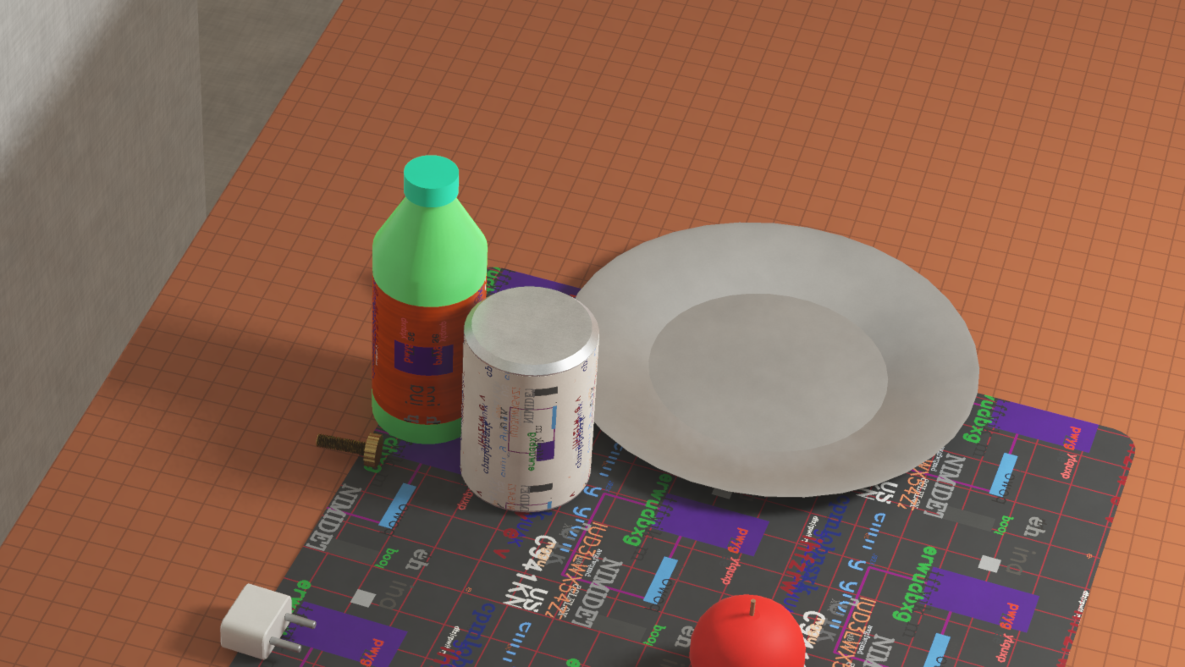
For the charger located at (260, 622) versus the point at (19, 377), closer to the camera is the charger located at (260, 622).
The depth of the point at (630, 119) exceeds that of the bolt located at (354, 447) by 27 centimetres.
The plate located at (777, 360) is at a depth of 185 centimetres.
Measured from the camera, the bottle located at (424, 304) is 172 centimetres away.
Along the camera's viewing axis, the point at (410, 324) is 173 centimetres out.
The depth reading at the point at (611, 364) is 183 centimetres.
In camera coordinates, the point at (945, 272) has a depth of 193 centimetres.
